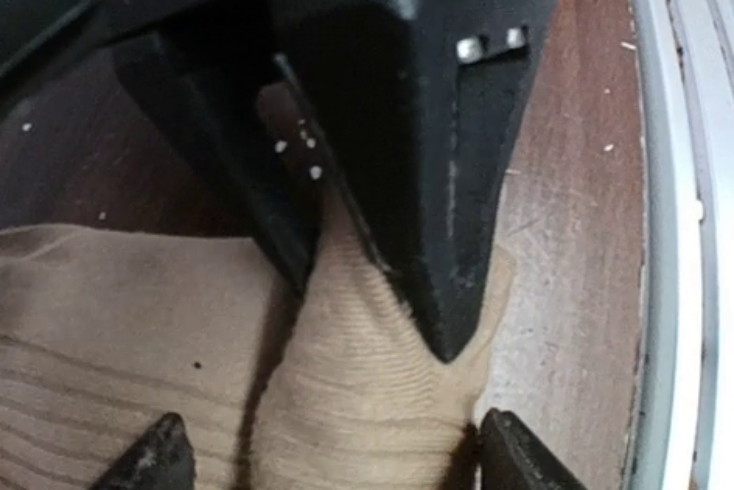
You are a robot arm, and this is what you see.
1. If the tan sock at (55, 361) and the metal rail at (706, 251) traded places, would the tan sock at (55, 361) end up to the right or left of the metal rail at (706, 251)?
right
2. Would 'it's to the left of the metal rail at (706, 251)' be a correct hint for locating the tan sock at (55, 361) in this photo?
yes
